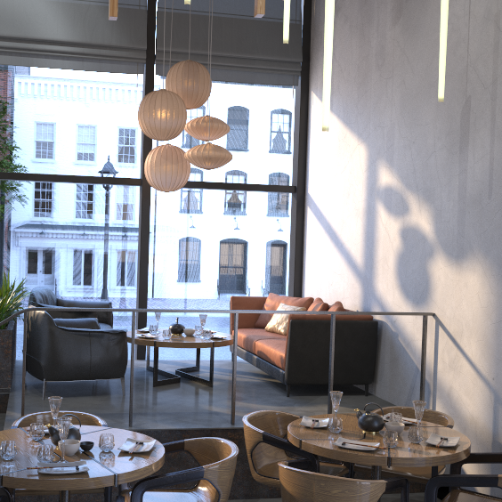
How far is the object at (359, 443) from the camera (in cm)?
448.0
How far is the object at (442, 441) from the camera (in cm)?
462.6
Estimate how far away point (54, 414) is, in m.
4.452
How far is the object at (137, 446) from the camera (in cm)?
429.2
